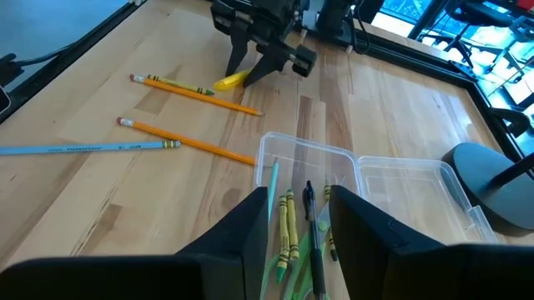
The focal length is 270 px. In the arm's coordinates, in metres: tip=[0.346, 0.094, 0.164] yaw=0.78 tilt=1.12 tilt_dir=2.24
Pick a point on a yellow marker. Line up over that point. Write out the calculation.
Yellow marker: at (292, 212)
Where the gripper would land: below the image
Gap right in the image ~ 0.046 m
Gap up in the image ~ 0.085 m
Image right, in the arm's axes = (cos(yaw), sin(yaw)) = (cos(0.78), sin(0.78)) = (0.711, 0.703)
Image up, in the arm's axes = (-sin(yaw), cos(yaw)) = (-0.703, 0.711)
Move = gap right * image right + gap up * image up = 0.046 * (0.711, 0.703) + 0.085 * (-0.703, 0.711) = (-0.027, 0.093) m
New position = tip + move = (0.346, 0.094) + (-0.027, 0.093) = (0.319, 0.187) m
Length of the move = sqrt((-0.027)**2 + 0.093**2) = 0.097 m
Lined up already (within 0.02 m)? 0.097 >= 0.02, so no
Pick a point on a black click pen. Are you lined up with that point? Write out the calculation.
Black click pen: at (309, 196)
Where the gripper would land: below the image
Gap right in the image ~ 0.071 m
Gap up in the image ~ 0.117 m
Image right, in the arm's axes = (cos(yaw), sin(yaw)) = (cos(0.78), sin(0.78)) = (0.711, 0.703)
Image up, in the arm's axes = (-sin(yaw), cos(yaw)) = (-0.703, 0.711)
Move = gap right * image right + gap up * image up = 0.071 * (0.711, 0.703) + 0.117 * (-0.703, 0.711) = (-0.032, 0.133) m
New position = tip + move = (0.346, 0.094) + (-0.032, 0.133) = (0.314, 0.227) m
Length of the move = sqrt((-0.032)**2 + 0.133**2) = 0.137 m
Lined up (within 0.02 m)? 0.137 >= 0.02, so no
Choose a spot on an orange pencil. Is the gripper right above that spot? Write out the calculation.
Orange pencil: at (123, 121)
Where the gripper would land: below the image
Gap right in the image ~ -0.156 m
Gap up in the image ~ 0.178 m
Image right, in the arm's axes = (cos(yaw), sin(yaw)) = (cos(0.78), sin(0.78)) = (0.711, 0.703)
Image up, in the arm's axes = (-sin(yaw), cos(yaw)) = (-0.703, 0.711)
Move = gap right * image right + gap up * image up = -0.156 * (0.711, 0.703) + 0.178 * (-0.703, 0.711) = (-0.236, 0.017) m
New position = tip + move = (0.346, 0.094) + (-0.236, 0.017) = (0.110, 0.111) m
Length of the move = sqrt((-0.236)**2 + 0.017**2) = 0.237 m
Lined up (within 0.02 m)? 0.237 >= 0.02, so no
